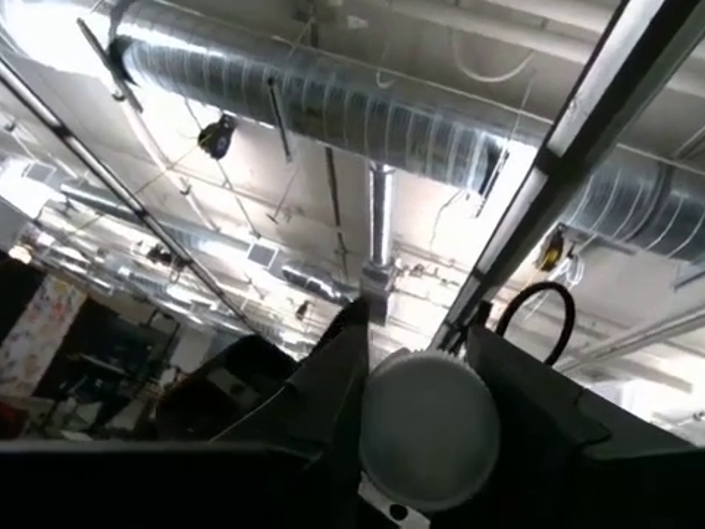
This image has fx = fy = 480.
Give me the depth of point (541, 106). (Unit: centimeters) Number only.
239.0
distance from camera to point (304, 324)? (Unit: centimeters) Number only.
588.7
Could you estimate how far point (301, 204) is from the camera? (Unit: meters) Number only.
4.388
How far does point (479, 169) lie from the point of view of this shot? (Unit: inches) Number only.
96.6
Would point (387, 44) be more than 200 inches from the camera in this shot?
no
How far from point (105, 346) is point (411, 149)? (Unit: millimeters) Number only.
4488
